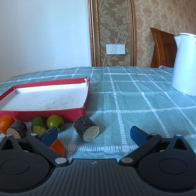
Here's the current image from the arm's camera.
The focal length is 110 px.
What's the camera's distance to the orange at pixel (x=57, y=147) in cm? Leave out the unit. 13.8
Can you tell if the wooden headboard at pixel (x=162, y=48) is more than 40 centimetres away from the camera? Write 1 for yes and 0 for no. 1
What's the distance from my viewpoint to the dark cut stub at pixel (x=86, y=130) in cm? Leave out the unit. 16.8
I'm trying to tell which is farther from the camera, the point at (x=62, y=32) or the point at (x=152, y=131). point at (x=62, y=32)
What's the camera depth reading for the point at (x=111, y=133) in cm? Leave out the unit. 19.6
Measure how far the orange at pixel (x=57, y=147) and the dark cut stub at pixel (x=86, y=130) are from each other. Use cm. Leave out the unit. 5.2
